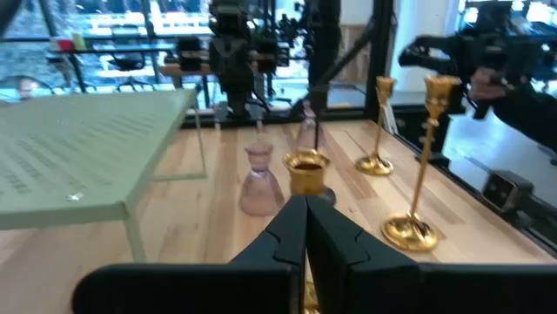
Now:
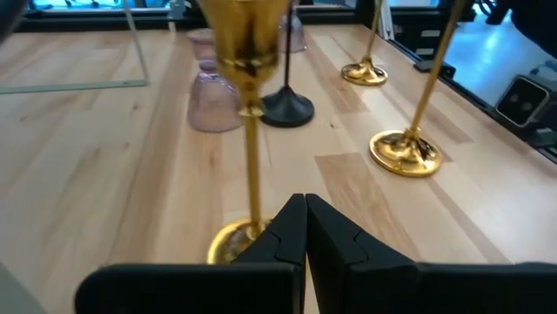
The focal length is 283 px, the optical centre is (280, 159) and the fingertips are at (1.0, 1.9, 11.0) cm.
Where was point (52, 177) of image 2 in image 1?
[148, 251]
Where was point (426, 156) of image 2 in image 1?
[425, 235]
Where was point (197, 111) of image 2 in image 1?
[246, 198]
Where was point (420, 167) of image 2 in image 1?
[422, 244]
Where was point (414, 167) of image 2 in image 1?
[417, 245]
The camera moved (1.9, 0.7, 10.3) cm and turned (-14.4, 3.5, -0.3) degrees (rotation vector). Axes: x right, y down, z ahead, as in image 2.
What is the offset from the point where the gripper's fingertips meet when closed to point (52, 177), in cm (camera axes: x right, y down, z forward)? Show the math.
Match in image 1: (148, 251)
Lens distortion: small
Without the rotation = (148, 251) rotated by (14.4, -3.5, 0.3) degrees = (133, 178)
Disparity in x = 133 - 52 = 81 px
Pixels from centre = 133 - 280 = -147 px
Depth = (focal length · move right - pixels from centre · move ahead) / disparity = (283 · 1.9 - (-147) · 10.3) / 81 = (537.7 - (-1514.1)) / 81 = 2051.8 / 81 = 25.3 cm
Right of the camera ≈ -20.7 cm
Down from the camera ≈ 1.6 cm
Offset = (right, down, depth) - fingertips = (-20.7, 1.6, 25.3) - (1.0, 1.9, 11.0) = (-21.7, -0.3, 14.3) cm
Between the fingers? no
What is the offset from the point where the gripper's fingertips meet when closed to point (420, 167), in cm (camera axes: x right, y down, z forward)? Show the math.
Match in image 1: (422, 244)
Lens distortion: small
Without the rotation = (422, 244) rotated by (14.4, -3.5, 0.3) degrees = (395, 170)
Disparity in x = 395 - 420 = -25 px
Pixels from centre = 395 - 280 = 115 px
Depth = (focal length · move right - pixels from centre · move ahead) / disparity = (283 · 1.9 - 115 · 10.3) / (-25) = (537.7 - 1184.5) / (-25) = -646.8 / (-25) = 25.9 cm
Right of the camera ≈ 13.0 cm
Down from the camera ≈ 0.7 cm
Offset = (right, down, depth) - fingertips = (13.0, 0.7, 25.9) - (1.0, 1.9, 11.0) = (12.0, -1.2, 14.9) cm
Between the fingers? no
